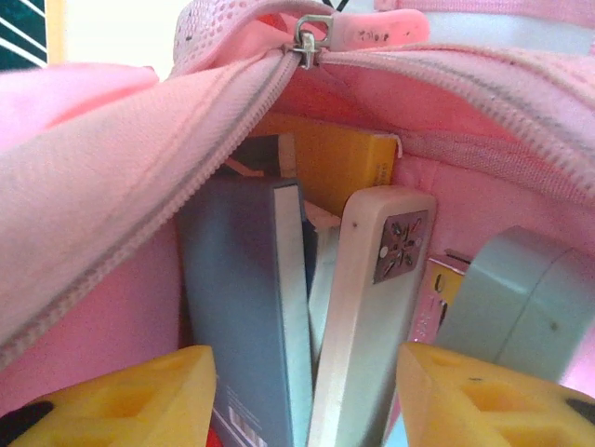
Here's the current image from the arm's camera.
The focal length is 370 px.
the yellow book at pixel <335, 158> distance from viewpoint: 13.9cm
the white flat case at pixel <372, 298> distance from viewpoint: 11.9cm
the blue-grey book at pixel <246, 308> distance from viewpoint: 15.0cm
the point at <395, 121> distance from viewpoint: 12.7cm
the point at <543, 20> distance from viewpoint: 10.3cm
